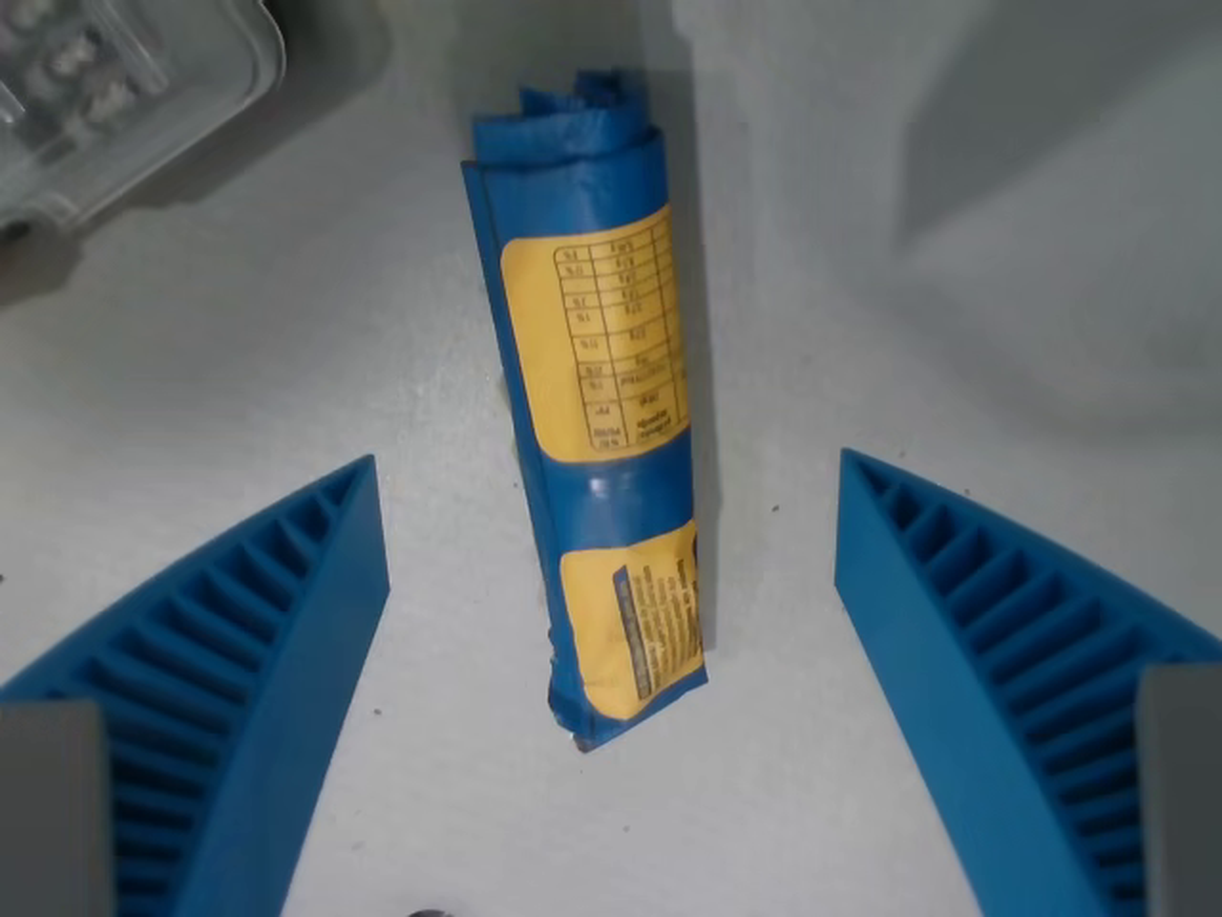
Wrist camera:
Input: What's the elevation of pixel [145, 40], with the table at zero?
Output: 1.6cm.
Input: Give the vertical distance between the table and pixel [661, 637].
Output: 2.7cm.
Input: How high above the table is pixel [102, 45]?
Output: 1.6cm.
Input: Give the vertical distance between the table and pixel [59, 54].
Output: 1.6cm.
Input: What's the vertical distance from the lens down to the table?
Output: 24.3cm.
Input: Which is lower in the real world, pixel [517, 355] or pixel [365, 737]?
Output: Pixel [365, 737].
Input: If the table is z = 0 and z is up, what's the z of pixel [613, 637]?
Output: 2.9cm.
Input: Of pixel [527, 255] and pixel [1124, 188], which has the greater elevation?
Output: Pixel [527, 255].
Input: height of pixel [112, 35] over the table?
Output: 1.6cm.
